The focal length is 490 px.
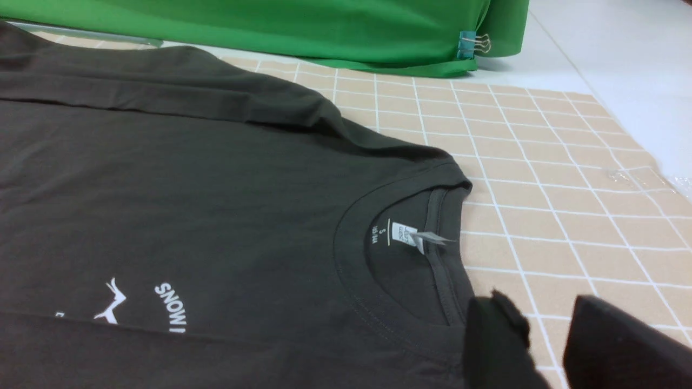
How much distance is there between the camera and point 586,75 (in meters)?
0.68

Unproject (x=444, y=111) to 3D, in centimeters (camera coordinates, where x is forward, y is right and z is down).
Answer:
(54.4, 10.9, -9.8)

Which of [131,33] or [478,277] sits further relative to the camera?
[131,33]

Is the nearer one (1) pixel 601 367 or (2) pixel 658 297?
(1) pixel 601 367

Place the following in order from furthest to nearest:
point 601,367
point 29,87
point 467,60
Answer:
point 467,60
point 29,87
point 601,367

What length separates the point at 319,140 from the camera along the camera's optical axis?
1.501 feet

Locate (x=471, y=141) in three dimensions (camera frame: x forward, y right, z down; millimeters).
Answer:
(492, 126, -58)

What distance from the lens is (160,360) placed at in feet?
0.84

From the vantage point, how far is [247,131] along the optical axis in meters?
0.46

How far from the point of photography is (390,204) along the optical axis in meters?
0.39

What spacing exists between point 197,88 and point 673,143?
1.682ft

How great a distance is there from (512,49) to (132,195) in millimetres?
482

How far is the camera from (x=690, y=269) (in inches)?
14.39

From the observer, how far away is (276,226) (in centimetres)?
35.2

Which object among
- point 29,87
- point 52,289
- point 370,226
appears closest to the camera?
point 52,289

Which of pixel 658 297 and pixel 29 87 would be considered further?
pixel 29 87

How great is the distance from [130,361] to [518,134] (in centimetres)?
42.2

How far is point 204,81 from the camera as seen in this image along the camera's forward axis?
49.9 cm

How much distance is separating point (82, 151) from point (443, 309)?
1.015 ft

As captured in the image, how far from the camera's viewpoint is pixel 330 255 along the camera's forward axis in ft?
1.10

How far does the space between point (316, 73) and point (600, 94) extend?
0.37m

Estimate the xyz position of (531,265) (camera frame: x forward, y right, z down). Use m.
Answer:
(0.351, 0.132, 0.048)

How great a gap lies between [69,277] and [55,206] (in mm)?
75
